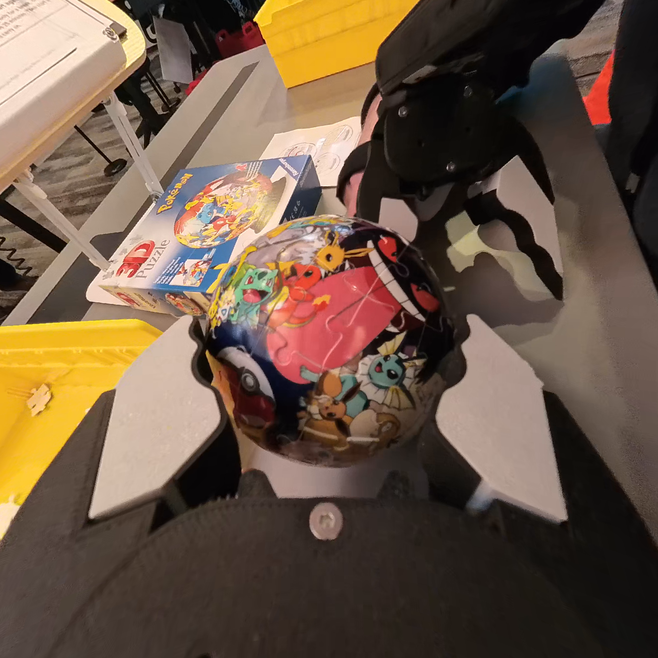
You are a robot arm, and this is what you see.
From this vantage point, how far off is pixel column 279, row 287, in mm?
102 millimeters.
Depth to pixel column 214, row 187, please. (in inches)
12.8 inches.
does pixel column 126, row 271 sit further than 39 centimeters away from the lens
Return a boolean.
False
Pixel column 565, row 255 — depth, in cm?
21.5 centimeters.
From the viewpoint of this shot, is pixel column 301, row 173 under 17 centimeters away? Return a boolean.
False
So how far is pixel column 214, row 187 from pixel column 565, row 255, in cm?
35.6 centimeters.
